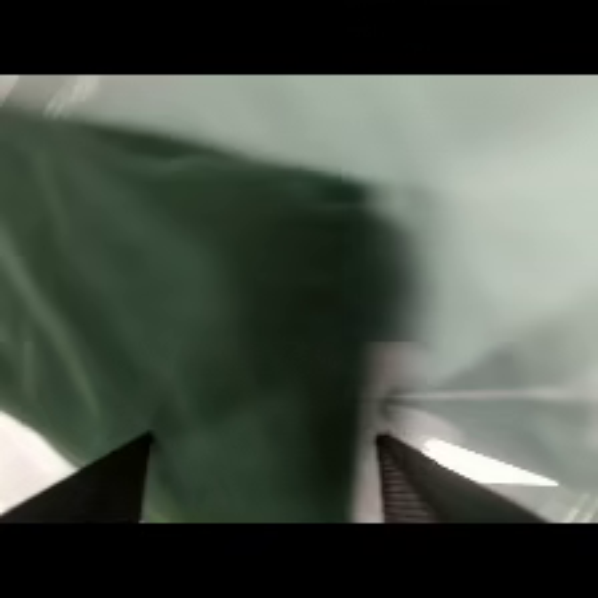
distance camera the point at (484, 367)
A rough figure will do.
Answer: 5 inches
So how far away from us is the point at (569, 286) in this picture? A rough figure will do.
Answer: 4 inches
Is the point at (500, 108) nearer to the camera than the point at (305, 180), or the other way round?
Answer: The point at (500, 108)
How far into the scene is the point at (524, 409), counting from the camera? A rough figure will do.
Answer: 5 inches
Tell me the distance from the viewpoint to the point at (345, 140). A rough figure will do.
Answer: 5 inches
